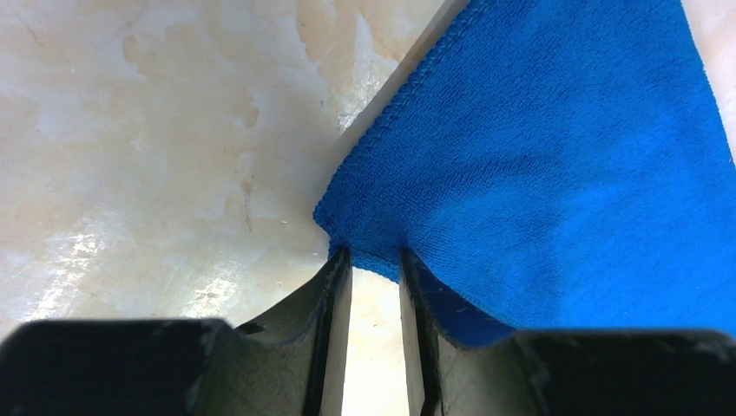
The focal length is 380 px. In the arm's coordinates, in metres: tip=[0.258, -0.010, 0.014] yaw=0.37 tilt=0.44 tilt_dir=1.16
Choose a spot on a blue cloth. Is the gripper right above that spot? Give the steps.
Blue cloth: pixel (537, 166)
Going straight down, the gripper lands at: (371, 251)
Gap right in the picture: about 0.074 m
Gap up in the picture: about 0.027 m
Picture right, in the arm's axes = (cos(yaw), sin(yaw)) = (cos(0.37), sin(0.37)) = (0.932, 0.362)
Picture up, in the arm's axes = (-sin(yaw), cos(yaw)) = (-0.362, 0.932)
Move = gap right * picture right + gap up * picture up = 0.074 * (0.932, 0.362) + 0.027 * (-0.362, 0.932) = (0.059, 0.052) m
Target = tip + move = (0.258, -0.010) + (0.059, 0.052) = (0.317, 0.042) m
Distance to move = sqrt(0.059^2 + 0.052^2) = 0.079 m
Lined up (within 0.02 m)? 0.079 >= 0.02, so no
